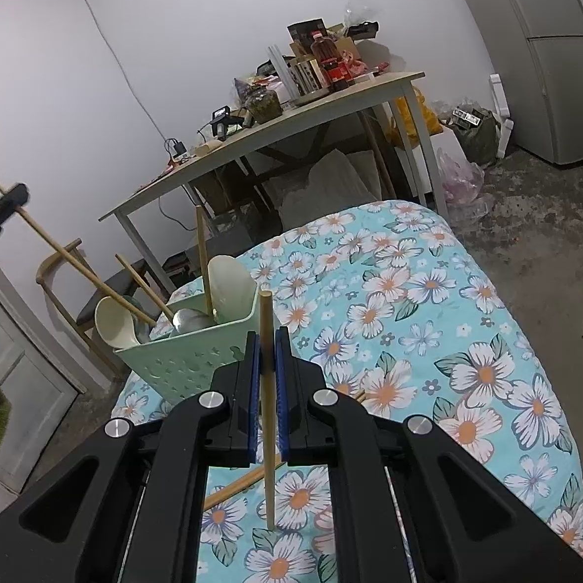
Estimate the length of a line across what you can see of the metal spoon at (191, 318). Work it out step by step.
Real size ~ 3.6 cm
Edges: (172, 323), (208, 315)
Size in the image = sqrt((208 - 172)**2 + (323 - 315)**2) = 37 px
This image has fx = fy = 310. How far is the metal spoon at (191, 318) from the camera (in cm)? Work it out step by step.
Distance from the camera = focal length * real size / size in the image = 310 * 3.6 / 37 = 30.2 cm
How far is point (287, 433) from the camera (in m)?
0.07
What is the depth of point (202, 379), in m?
0.30
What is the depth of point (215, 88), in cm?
189.3
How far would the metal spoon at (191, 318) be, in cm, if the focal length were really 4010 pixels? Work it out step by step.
Distance from the camera = focal length * real size / size in the image = 4010 * 3.6 / 37 = 390.2 cm
